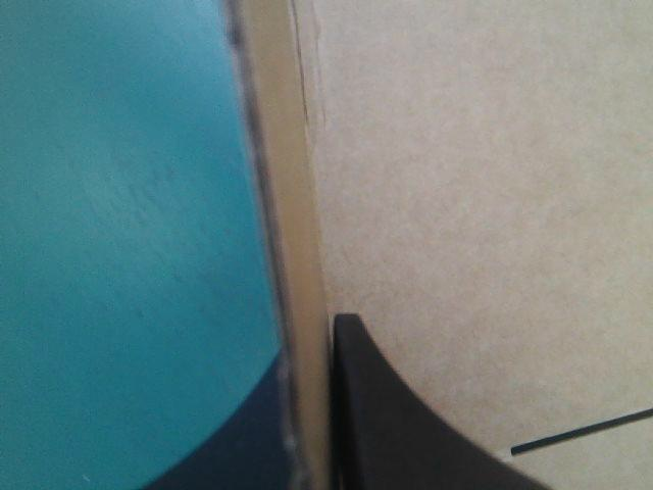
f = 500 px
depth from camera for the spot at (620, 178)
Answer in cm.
Around 20.6 centimetres
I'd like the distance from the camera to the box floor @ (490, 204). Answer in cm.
Around 21.9 centimetres
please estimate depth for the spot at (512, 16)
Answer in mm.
Around 213 millimetres
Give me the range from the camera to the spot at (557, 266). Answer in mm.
Around 213 millimetres
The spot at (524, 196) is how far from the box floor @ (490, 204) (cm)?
Around 1.4 centimetres
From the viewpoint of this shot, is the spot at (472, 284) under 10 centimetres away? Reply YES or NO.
NO
